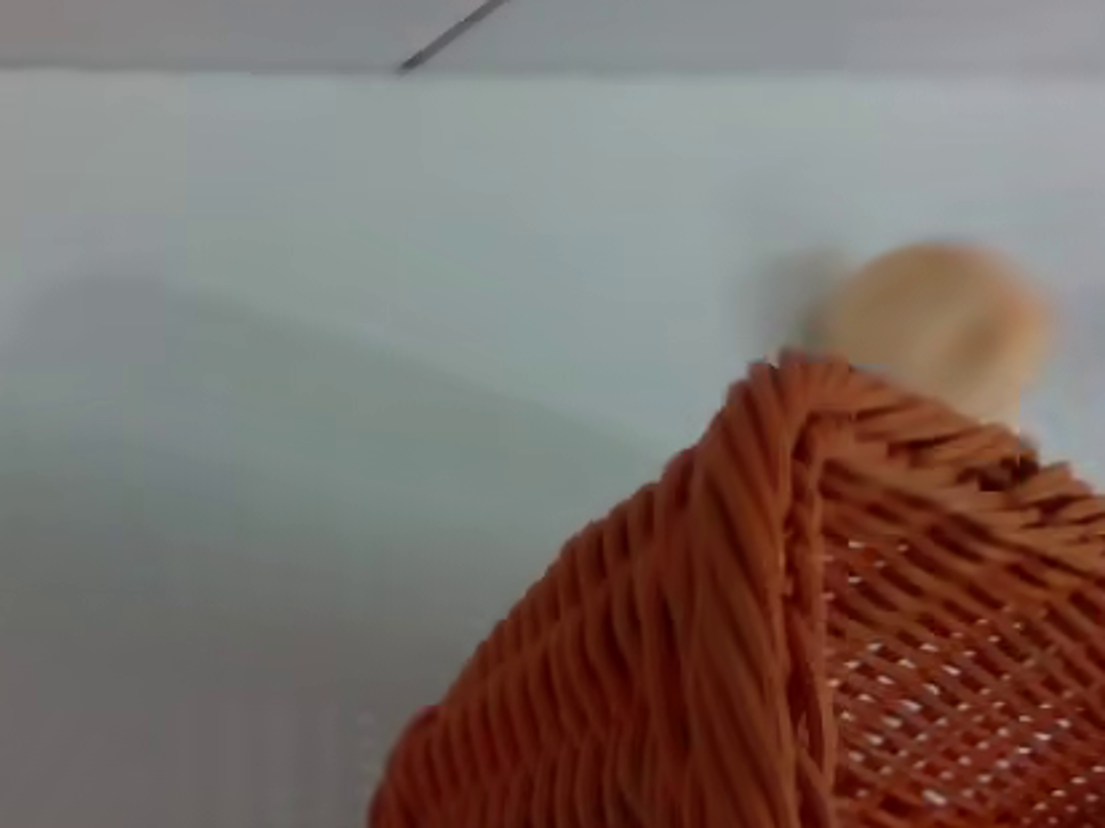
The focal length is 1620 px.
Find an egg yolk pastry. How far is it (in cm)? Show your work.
Location: (938, 316)
Edge pixels: (856, 277), (1043, 362)
Size in pixels = √((1043 - 856)² + (362 - 277)²) = 205 px
True size ≈ 5.2 cm
Distance = focal length × true size / size in pixels = 1620 × 5.2 / 205 = 41.1 cm
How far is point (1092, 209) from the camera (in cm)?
56.3
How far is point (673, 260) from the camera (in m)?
0.432
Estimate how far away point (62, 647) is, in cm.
30.4
